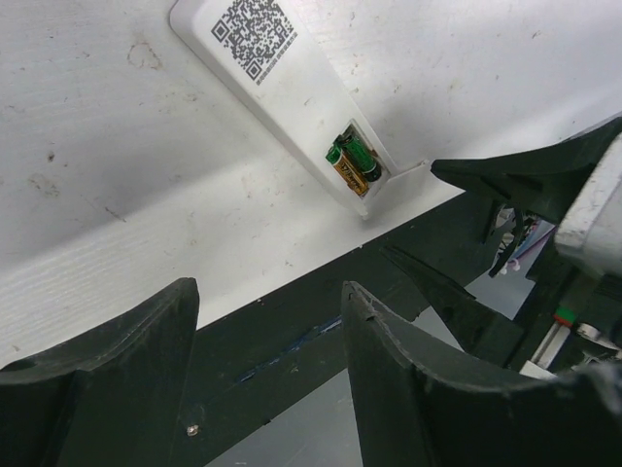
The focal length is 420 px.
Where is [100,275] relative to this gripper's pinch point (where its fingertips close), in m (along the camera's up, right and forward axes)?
(0.000, -0.077, 0.029)

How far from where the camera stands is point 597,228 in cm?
11.9

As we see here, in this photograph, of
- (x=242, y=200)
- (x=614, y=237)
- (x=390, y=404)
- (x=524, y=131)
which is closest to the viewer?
(x=390, y=404)

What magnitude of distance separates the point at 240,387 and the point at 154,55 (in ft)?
0.708

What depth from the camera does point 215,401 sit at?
27.1cm

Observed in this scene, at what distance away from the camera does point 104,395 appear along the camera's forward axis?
71 mm

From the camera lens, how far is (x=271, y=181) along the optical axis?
218 mm

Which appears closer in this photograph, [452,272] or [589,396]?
[589,396]

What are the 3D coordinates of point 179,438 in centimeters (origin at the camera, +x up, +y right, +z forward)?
(-13.1, -8.4, 26.1)

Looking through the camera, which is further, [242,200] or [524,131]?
[524,131]

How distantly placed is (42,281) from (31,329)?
0.024 metres

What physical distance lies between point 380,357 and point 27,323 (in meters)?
0.152

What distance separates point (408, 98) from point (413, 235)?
0.121 metres

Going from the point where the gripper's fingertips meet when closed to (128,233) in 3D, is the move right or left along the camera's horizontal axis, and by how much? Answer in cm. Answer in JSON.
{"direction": "left", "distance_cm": 6.4}

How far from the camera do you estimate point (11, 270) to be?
152mm

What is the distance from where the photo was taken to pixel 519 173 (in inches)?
8.44

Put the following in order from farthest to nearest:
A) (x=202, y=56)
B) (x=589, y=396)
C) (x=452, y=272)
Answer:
(x=452, y=272) → (x=202, y=56) → (x=589, y=396)

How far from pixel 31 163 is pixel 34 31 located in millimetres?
43

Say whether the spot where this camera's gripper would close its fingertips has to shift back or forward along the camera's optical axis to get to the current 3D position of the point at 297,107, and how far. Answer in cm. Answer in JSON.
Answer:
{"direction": "forward", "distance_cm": 3.1}

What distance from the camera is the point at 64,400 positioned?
5.9 cm

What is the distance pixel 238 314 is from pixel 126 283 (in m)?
0.079

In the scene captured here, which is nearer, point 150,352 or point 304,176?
point 150,352

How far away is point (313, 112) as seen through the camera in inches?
7.35

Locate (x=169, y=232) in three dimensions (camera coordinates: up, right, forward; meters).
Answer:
(0.001, -0.066, 0.191)

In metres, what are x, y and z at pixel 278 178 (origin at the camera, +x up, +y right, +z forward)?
(0.029, -0.017, 0.220)

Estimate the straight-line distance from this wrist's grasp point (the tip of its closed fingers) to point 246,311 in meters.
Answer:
0.112

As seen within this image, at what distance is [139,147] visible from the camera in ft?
0.535
